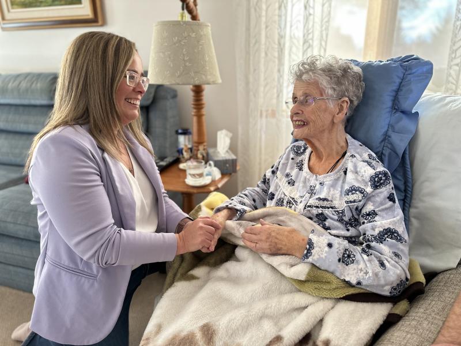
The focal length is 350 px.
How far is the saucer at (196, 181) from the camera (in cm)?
175.3
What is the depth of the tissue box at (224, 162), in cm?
193.7
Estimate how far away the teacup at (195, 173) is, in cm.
174.4
